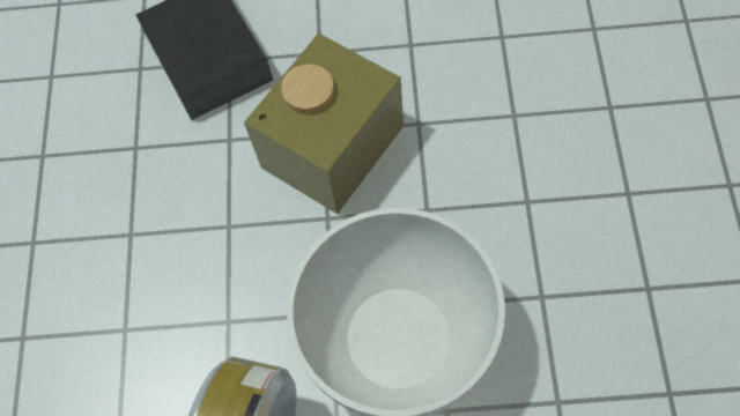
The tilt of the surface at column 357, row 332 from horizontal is 0°.
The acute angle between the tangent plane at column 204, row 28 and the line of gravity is 90°.
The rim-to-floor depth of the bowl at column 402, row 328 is 5.4 centimeters.
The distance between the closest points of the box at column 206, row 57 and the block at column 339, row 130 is 3.1 centimeters.
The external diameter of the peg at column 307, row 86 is 2.9 centimeters.
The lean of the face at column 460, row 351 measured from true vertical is 40°.
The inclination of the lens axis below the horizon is 65°.
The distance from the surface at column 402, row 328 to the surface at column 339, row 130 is 11.6 centimeters.
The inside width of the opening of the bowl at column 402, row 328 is 10.2 centimeters.
